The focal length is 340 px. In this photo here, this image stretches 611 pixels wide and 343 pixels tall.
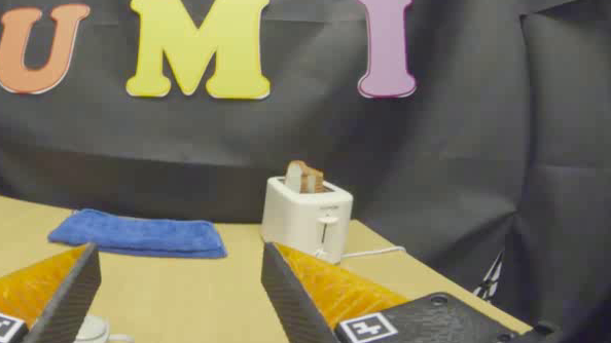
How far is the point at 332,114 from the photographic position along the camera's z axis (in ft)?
2.454

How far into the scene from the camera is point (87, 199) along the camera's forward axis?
71.8 cm

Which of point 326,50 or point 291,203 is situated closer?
point 291,203

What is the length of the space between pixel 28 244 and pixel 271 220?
1.667 feet

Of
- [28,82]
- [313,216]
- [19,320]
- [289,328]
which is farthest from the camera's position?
[28,82]

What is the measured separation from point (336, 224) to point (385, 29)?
1.623ft

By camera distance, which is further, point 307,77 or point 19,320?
point 307,77

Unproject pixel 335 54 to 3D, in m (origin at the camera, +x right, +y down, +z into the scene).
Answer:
(0.081, -0.291, 0.715)

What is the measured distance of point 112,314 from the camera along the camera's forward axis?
372 mm

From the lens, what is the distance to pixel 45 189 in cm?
69.2

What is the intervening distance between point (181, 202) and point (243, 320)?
42.8 centimetres

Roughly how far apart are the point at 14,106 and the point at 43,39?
239 mm

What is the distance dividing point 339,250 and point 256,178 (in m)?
0.287

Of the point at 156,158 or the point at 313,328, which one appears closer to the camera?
the point at 313,328

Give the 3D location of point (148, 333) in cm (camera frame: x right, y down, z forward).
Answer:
(-17.2, 25.5, 35.5)

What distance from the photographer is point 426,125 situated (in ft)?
2.482

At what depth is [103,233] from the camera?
0.587 meters

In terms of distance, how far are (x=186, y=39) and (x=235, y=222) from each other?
0.524 m

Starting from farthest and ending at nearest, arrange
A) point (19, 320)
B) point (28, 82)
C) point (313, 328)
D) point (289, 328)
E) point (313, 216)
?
point (28, 82) → point (313, 216) → point (289, 328) → point (313, 328) → point (19, 320)

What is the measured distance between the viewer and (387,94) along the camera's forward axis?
28.81 inches

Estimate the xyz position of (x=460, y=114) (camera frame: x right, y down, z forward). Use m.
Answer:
(0.392, -0.126, 0.744)

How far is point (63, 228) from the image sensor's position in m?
0.557

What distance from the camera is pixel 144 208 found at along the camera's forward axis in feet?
2.460
